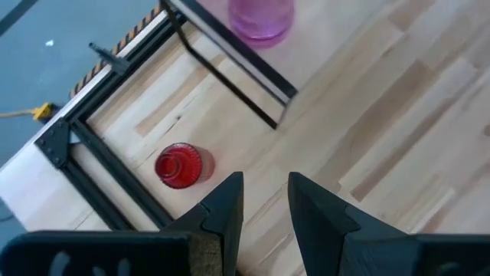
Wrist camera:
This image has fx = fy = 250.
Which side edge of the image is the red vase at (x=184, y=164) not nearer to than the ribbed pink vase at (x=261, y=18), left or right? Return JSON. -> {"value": "right"}
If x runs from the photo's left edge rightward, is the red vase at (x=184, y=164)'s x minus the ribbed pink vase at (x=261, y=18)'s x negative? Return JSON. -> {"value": "yes"}
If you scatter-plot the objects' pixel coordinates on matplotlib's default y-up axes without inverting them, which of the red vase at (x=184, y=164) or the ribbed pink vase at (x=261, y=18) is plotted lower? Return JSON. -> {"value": "the ribbed pink vase"}
